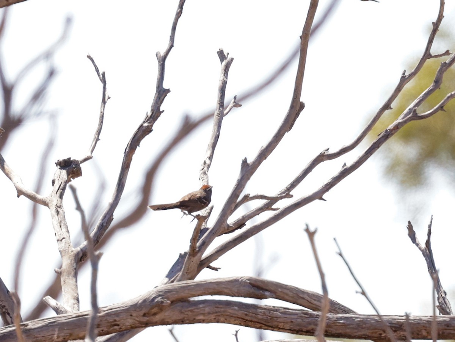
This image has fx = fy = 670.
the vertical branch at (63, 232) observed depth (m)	1.9
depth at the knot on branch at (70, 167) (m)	2.0
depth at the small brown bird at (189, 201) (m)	1.8
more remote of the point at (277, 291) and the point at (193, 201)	point at (193, 201)
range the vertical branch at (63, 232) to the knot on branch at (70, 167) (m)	0.2
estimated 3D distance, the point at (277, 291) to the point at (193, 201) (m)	0.4
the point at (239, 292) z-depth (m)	1.5
